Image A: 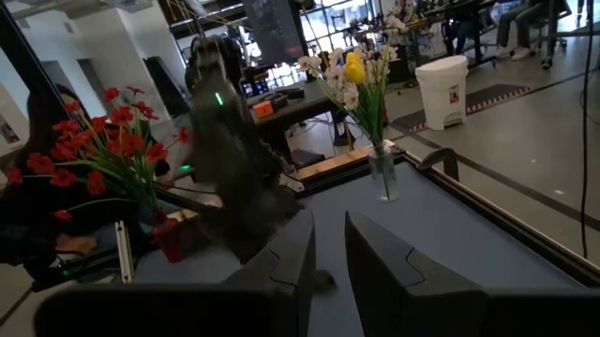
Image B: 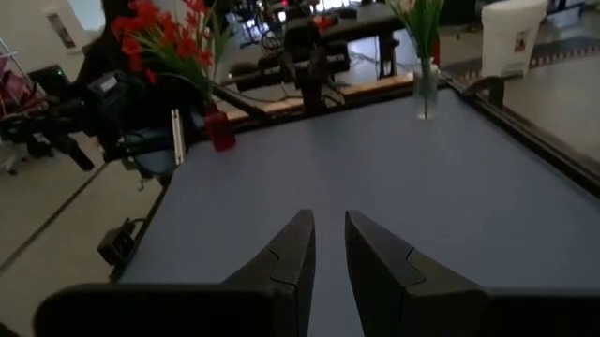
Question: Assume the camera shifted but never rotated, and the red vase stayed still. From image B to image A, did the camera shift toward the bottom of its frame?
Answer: no

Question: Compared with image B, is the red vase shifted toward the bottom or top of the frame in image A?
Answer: bottom

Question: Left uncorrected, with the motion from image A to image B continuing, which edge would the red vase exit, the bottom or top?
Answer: top

